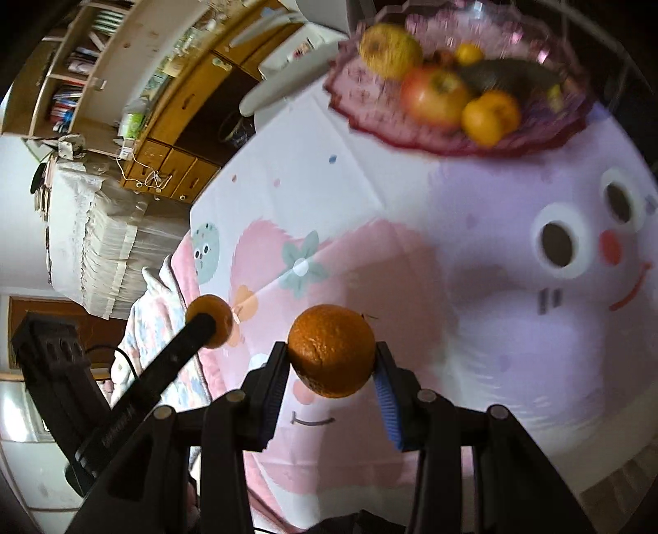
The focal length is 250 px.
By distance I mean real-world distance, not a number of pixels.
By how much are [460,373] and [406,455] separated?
108mm

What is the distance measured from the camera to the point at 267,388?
0.264 feet

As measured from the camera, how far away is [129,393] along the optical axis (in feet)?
0.297

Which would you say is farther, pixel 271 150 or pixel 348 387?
pixel 271 150

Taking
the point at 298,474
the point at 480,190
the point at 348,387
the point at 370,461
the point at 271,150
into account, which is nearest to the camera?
the point at 348,387

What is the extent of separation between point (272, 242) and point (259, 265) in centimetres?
3.7

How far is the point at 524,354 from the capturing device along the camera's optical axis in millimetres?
163

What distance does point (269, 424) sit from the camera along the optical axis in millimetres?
71

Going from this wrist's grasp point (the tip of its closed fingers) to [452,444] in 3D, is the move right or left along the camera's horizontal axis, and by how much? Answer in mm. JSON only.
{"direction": "right", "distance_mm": 31}

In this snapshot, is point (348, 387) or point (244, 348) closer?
point (348, 387)

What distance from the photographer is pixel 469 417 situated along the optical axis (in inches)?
2.53

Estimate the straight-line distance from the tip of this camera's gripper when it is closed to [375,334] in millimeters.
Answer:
121

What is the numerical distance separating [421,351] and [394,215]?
0.437 feet

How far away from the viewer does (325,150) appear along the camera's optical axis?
0.288 meters

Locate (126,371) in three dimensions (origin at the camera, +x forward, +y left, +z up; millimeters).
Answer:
(961, 1104, -482)

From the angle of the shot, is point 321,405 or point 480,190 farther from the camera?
point 321,405

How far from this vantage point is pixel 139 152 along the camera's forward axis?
82.1 cm

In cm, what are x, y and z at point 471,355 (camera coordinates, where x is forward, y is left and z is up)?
(19.1, -12.4, -6.4)

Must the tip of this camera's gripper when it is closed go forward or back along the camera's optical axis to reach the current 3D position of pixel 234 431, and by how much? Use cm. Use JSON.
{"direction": "back", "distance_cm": 7.1}

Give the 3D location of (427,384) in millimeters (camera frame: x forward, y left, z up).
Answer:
(210, -91, -96)

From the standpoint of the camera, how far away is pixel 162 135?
0.828m

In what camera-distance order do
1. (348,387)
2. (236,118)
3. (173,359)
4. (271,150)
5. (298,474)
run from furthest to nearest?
(236,118)
(271,150)
(298,474)
(173,359)
(348,387)

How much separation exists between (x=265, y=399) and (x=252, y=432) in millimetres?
14

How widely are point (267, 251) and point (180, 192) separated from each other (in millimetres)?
1263

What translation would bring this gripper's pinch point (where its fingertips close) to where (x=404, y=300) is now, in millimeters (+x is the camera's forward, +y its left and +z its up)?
(99, -68, 20)

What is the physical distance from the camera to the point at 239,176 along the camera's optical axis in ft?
1.249

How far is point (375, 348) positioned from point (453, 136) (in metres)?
0.184
